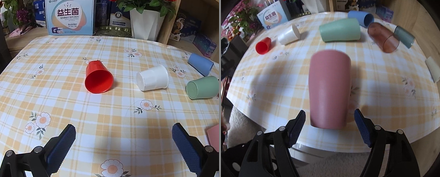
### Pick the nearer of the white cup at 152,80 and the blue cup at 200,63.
white cup

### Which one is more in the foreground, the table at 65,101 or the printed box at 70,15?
table

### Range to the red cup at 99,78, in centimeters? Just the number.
30.6

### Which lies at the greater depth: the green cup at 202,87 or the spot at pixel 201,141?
green cup at 202,87

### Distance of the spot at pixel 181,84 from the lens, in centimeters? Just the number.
33.2

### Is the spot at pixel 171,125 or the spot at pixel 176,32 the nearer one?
spot at pixel 171,125

